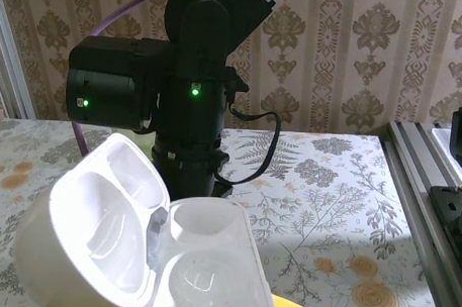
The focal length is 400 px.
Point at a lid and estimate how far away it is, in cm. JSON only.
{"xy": [88, 233], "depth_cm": 6.2}
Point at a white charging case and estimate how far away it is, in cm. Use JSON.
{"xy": [106, 250], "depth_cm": 6.4}
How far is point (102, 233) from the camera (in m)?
0.066
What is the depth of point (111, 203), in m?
0.072
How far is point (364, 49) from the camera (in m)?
0.627
